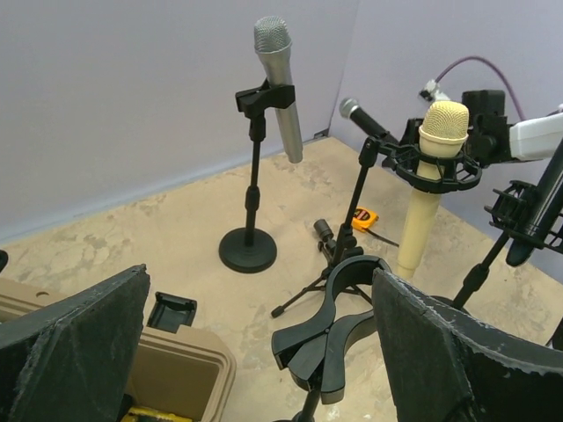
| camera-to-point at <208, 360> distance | 37.6 cm. |
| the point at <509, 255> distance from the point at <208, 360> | 34.4 cm. |
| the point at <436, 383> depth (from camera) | 8.8 cm. |
